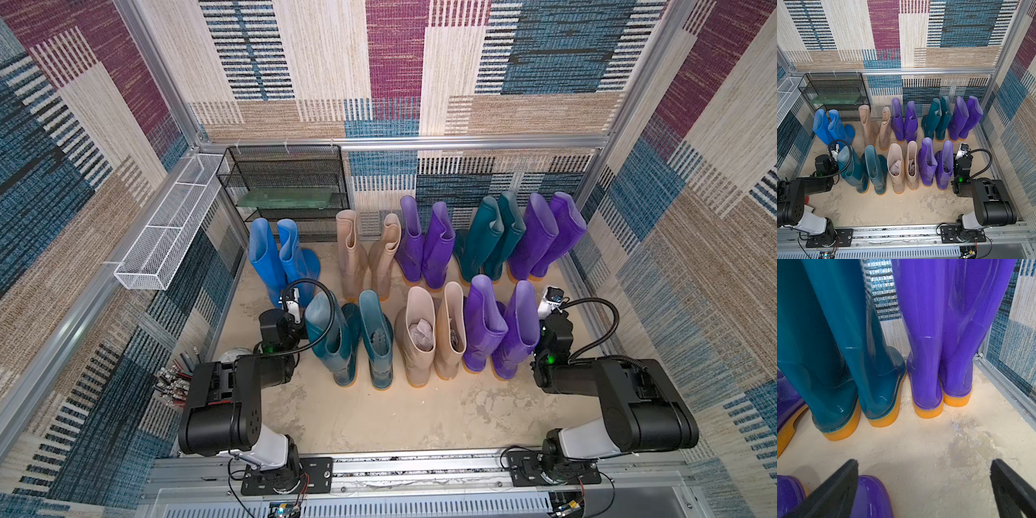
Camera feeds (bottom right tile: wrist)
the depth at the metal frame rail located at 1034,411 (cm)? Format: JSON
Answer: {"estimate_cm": 29.6}
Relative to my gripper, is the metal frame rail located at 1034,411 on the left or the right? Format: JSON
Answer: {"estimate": "right"}
